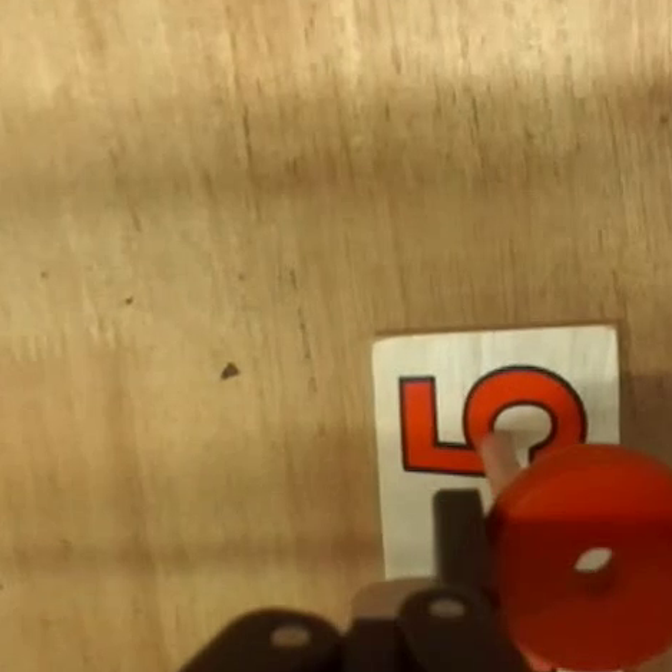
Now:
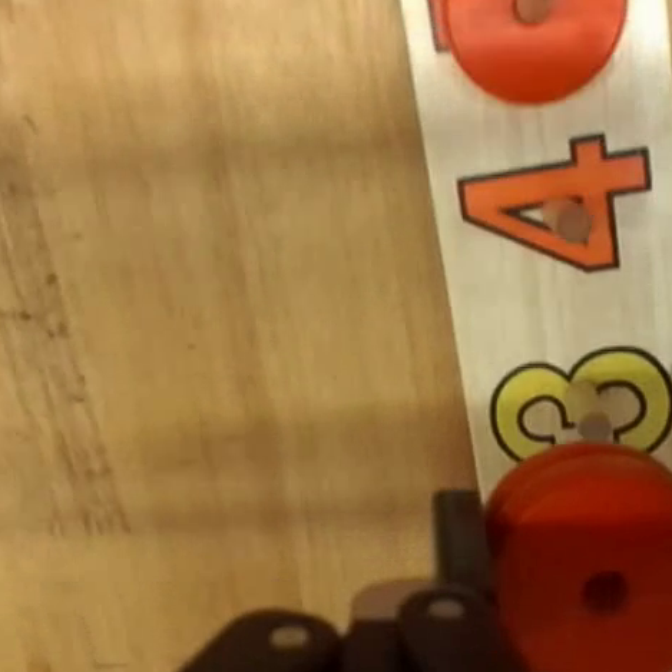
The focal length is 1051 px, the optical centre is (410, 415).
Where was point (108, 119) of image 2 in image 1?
[31, 484]
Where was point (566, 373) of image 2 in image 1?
out of view
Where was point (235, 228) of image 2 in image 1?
[152, 585]
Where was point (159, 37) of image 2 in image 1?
[84, 414]
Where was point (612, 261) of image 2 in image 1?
hidden
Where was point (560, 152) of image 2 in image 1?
hidden
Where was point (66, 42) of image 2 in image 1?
out of view
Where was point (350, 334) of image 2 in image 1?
out of view
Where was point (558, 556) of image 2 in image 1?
moved
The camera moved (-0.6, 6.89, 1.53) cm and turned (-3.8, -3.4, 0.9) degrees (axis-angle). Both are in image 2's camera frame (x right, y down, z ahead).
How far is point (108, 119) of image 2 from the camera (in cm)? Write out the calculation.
Same point in image 1: (31, 484)
Lens distortion: small
With the camera's turn undone = (31, 484) rotated by (3.8, 3.4, -0.9) degrees = (101, 419)
Shift in y = 419 - 119 = 300 px
Pixels from centre = 419 - 415 = 4 px
Depth = (focal length * move down - pixels from centre * move ahead) / shift = (1051 * 6.89 - 4 * 1.53) / 300 = (7241.39 - 6.12) / 300 = 7235.27 / 300 = 24.1 cm
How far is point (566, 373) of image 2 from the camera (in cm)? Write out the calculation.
Same point in image 1: out of view, so can't triangulate
Estimated depth: about 24.5 cm
